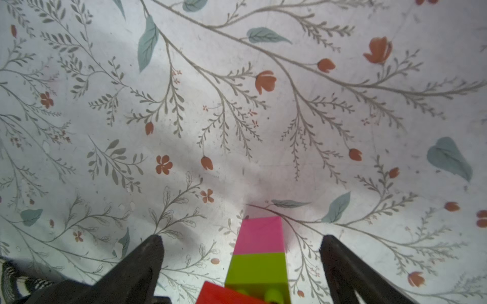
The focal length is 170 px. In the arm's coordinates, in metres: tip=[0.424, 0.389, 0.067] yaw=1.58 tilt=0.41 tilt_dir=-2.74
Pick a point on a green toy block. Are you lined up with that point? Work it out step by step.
Green toy block: pixel (257, 274)
Where the gripper would land: (251, 210)
Error right in the image ≈ 0.009 m
Error up in the image ≈ -0.008 m
Image right, in the arm's axes = (cos(yaw), sin(yaw)) = (cos(1.58), sin(1.58)) = (-0.009, 1.000)
Image up, in the arm's axes = (-sin(yaw), cos(yaw)) = (-1.000, -0.009)
Move = error right * image right + error up * image up = 0.009 * (-0.009, 1.000) + (-0.008) * (-1.000, -0.009) = (0.008, 0.009) m
Target = tip + move = (0.424, 0.389) + (0.008, 0.009) = (0.432, 0.398) m
Distance to move = sqrt(0.008^2 + 0.009^2) = 0.012 m
Lined up (within 0.02 m)? 0.012 < 0.02, so yes
